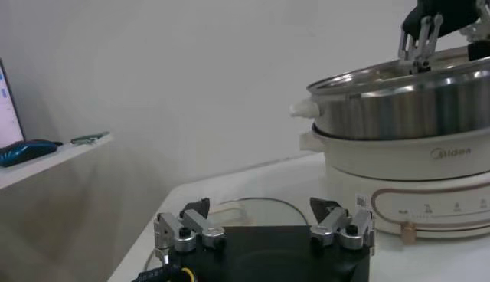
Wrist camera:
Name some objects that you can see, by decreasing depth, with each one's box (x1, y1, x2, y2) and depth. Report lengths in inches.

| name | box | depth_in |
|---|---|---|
| computer monitor | [0, 59, 24, 148] | 27.1 |
| small green object | [70, 131, 110, 145] | 22.7 |
| blue computer mouse | [0, 139, 61, 167] | 19.6 |
| stainless steel steamer pot | [308, 48, 490, 141] | 11.6 |
| white electric cooker | [291, 1, 490, 243] | 11.5 |

